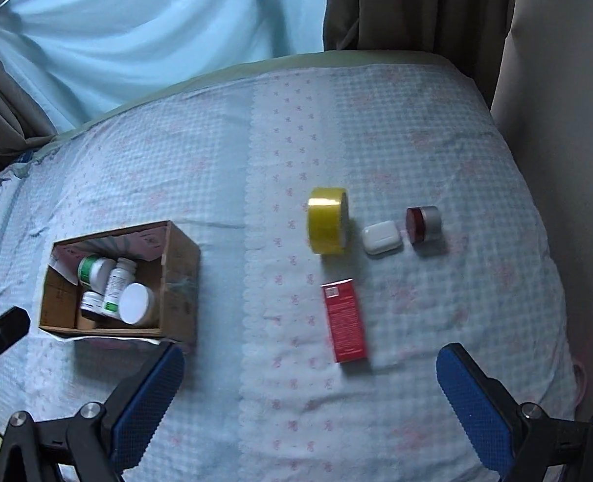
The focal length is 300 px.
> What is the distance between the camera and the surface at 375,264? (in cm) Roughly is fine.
Close to 42 centimeters.
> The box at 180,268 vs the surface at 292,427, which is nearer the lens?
The surface at 292,427.
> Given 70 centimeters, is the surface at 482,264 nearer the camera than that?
Yes.
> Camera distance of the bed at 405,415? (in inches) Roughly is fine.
It's roughly 12 inches from the lens.
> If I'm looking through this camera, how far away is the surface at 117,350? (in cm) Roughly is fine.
Somewhere near 43 centimeters.
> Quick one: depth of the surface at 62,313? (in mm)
Depth: 438 millimeters.
